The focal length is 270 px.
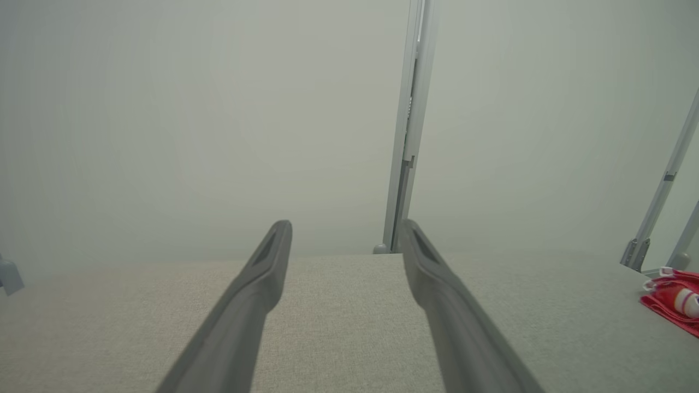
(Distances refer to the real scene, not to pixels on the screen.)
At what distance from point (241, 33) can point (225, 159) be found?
0.273 metres

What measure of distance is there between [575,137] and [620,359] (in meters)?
0.760

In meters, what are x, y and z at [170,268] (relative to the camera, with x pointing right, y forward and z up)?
(-0.270, 0.403, -0.091)

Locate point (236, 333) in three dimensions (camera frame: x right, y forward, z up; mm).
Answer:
(-25, 61, -28)

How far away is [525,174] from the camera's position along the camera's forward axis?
0.798 m

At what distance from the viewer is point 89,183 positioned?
0.578 metres

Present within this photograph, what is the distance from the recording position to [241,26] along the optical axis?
558 mm

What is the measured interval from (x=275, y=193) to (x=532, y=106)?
0.746 meters

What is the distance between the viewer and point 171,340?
10.40 inches

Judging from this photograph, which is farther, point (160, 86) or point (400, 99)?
point (400, 99)

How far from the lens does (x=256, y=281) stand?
7.3 centimetres

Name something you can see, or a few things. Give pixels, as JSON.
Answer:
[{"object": "metal frame leg", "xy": [656, 207]}, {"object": "red garment", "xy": [674, 299]}]

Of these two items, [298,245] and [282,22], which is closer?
[282,22]

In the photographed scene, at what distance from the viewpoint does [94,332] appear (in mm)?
270

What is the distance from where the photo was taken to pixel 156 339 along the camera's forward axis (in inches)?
10.40

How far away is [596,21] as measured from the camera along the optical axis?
2.238 ft

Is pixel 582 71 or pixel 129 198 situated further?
pixel 582 71

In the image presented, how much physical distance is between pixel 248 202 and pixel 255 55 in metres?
0.334
